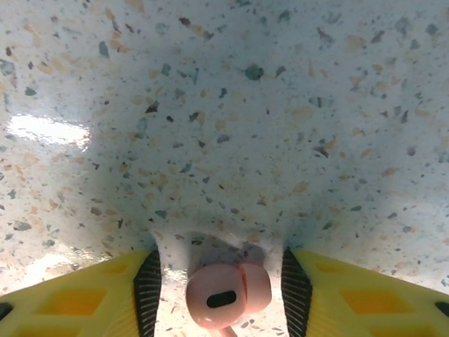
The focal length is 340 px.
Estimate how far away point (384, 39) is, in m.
0.07
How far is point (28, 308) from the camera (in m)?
0.06
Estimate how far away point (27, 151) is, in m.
0.08
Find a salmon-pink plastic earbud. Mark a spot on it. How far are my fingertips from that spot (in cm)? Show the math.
Where the fingertips would meet: pixel (220, 267), depth ≈ 9.3 cm
Salmon-pink plastic earbud: pixel (224, 293), depth ≈ 8.3 cm
Ahead = object depth - fingertip depth = 8.3 - 9.3 = -1.0 cm
Right of the fingertips ≈ 0.1 cm
Down from the fingertips ≈ 0.3 cm
Total distance = √(ahead² + right² + down²) = √((-1.0)² + 0.1² + 0.3²) = 1.0 cm
